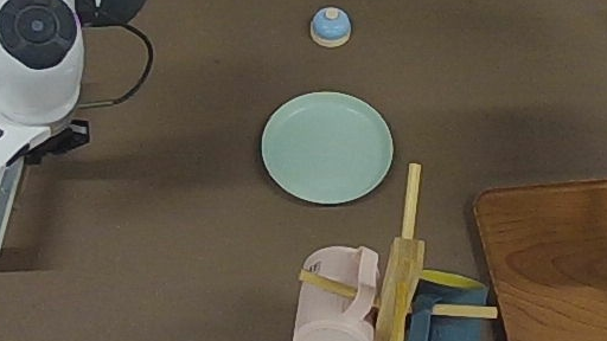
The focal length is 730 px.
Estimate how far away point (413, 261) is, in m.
0.582
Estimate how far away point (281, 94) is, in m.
1.095
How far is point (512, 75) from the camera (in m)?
1.120
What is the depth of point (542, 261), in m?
0.936
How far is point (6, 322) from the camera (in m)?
0.884
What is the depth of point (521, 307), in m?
0.898
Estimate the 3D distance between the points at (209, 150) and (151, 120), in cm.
10.3
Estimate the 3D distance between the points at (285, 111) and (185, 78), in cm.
16.7
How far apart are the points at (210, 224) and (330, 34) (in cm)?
36.2
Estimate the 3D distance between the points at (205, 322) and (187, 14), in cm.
51.5
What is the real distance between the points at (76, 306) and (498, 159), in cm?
59.6
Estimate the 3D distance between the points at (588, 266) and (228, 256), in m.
0.461
